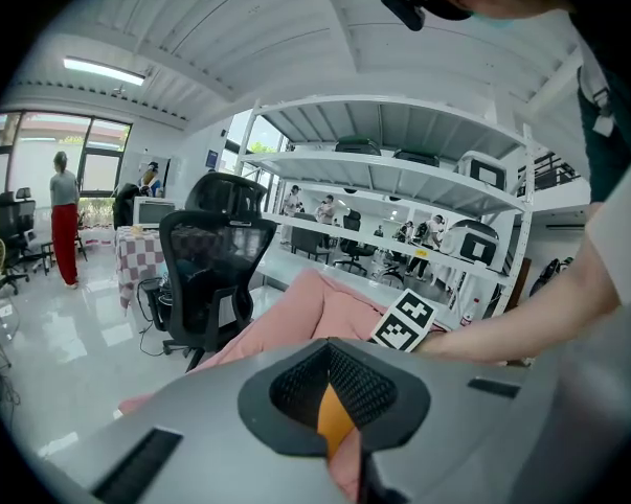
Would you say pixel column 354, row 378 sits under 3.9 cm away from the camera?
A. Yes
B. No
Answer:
B
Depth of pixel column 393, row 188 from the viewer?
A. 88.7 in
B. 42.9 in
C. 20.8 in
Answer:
B
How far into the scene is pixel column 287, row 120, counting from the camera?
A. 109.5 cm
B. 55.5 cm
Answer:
A
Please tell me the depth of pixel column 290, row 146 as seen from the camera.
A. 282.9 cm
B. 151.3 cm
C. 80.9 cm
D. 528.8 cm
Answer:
B
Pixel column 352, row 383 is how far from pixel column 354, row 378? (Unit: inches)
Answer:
0.2 in.
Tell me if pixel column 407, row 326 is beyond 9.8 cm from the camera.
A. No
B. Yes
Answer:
B
